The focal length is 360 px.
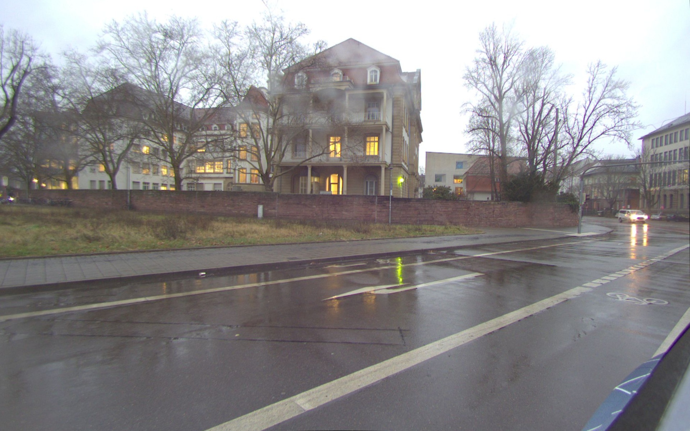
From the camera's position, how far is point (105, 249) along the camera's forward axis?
31.6 ft

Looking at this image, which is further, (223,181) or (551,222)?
(223,181)

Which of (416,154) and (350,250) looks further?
(416,154)

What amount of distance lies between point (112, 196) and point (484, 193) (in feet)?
195

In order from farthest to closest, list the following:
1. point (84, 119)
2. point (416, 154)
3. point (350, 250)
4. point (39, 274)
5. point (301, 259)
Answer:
1. point (416, 154)
2. point (84, 119)
3. point (350, 250)
4. point (301, 259)
5. point (39, 274)

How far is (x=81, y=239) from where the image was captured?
1058 centimetres

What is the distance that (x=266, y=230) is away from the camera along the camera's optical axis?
16.1 metres

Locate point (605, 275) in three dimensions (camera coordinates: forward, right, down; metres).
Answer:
(8.81, 6.53, 1.52)

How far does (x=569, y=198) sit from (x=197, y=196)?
38.2 metres

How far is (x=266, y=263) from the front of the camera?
30.7 ft

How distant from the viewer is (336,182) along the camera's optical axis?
148ft

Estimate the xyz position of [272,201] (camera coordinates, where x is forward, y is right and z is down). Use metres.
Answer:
(33.03, -6.29, -0.86)

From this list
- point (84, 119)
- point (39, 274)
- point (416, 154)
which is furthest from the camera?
point (416, 154)

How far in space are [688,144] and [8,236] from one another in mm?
102895

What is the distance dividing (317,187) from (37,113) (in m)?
30.5

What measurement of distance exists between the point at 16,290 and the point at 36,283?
282 mm

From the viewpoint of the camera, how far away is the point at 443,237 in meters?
17.8

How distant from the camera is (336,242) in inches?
556

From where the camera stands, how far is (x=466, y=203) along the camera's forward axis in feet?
101

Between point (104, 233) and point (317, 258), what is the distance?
680 cm

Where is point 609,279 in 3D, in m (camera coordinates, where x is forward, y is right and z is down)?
(8.24, 6.21, 1.52)

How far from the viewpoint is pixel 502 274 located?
873 cm

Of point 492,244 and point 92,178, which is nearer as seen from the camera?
point 492,244
